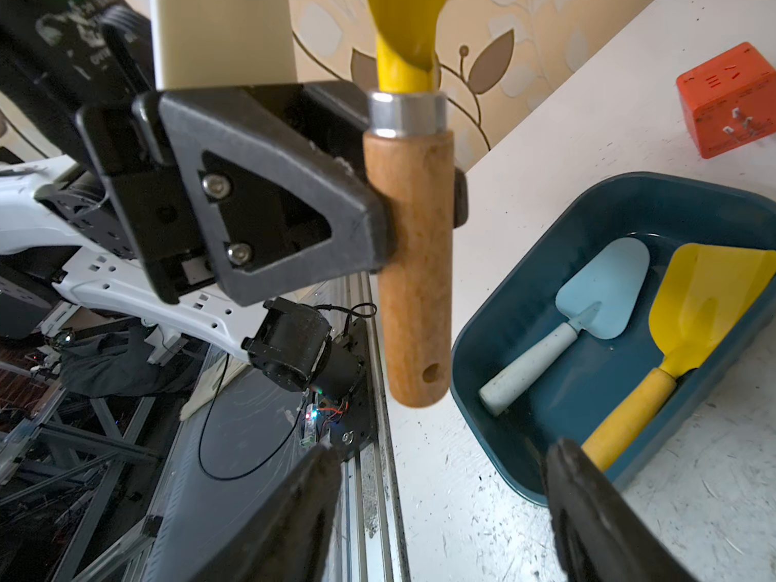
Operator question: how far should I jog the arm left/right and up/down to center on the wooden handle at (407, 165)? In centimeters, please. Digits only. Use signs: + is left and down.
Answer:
[0.7, -7.2]
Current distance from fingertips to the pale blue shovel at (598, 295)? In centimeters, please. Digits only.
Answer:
25.9
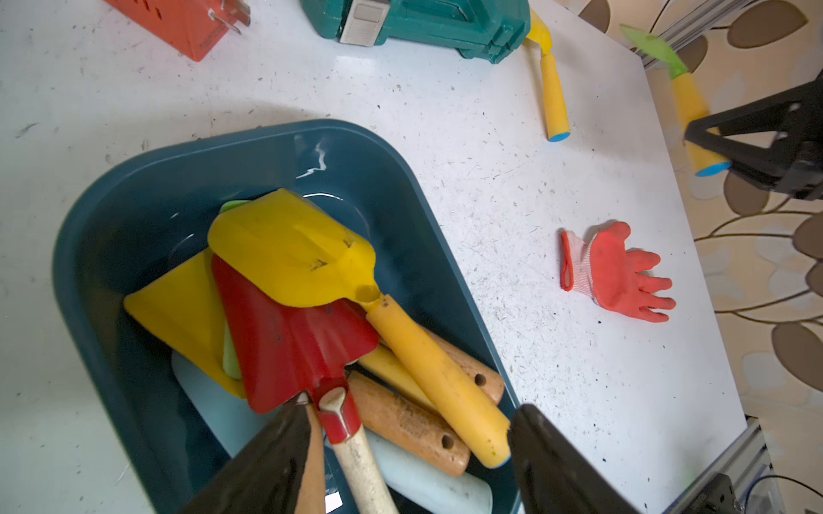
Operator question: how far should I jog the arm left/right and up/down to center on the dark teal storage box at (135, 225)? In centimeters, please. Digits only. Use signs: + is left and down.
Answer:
[12.6, -4.0]
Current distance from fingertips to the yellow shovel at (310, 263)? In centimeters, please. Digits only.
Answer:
9.3
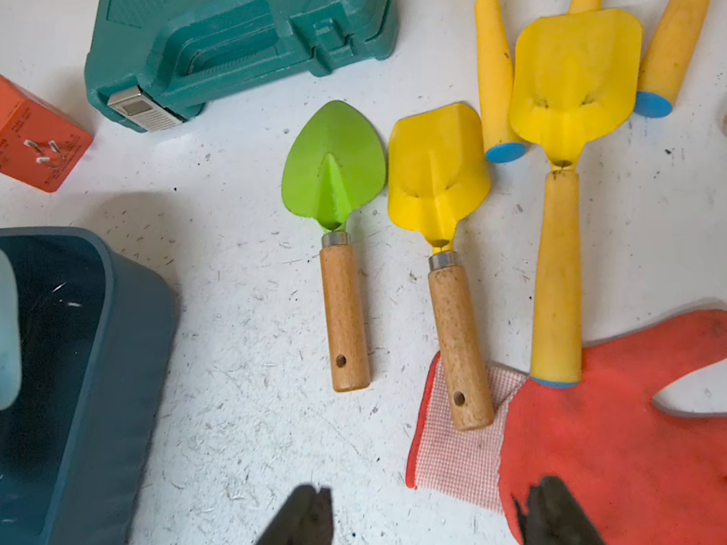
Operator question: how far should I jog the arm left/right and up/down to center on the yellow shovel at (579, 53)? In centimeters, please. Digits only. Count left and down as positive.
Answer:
[-8.8, -6.3]
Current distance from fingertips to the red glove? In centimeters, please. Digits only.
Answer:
16.4
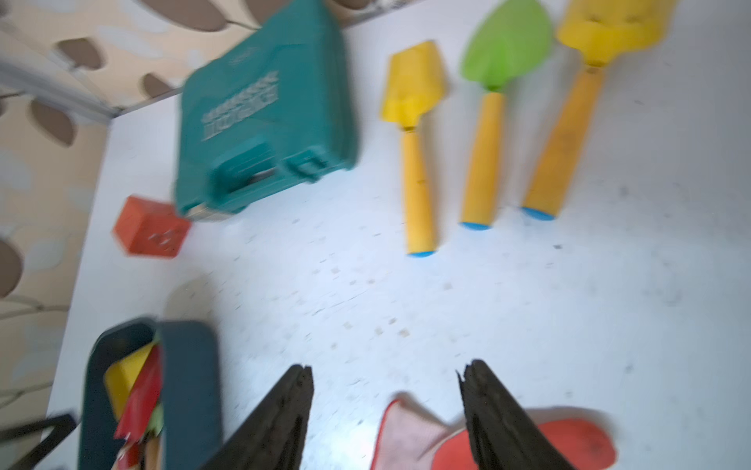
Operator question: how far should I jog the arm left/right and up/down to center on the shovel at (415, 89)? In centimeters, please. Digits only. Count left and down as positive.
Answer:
[-2.9, -8.7]
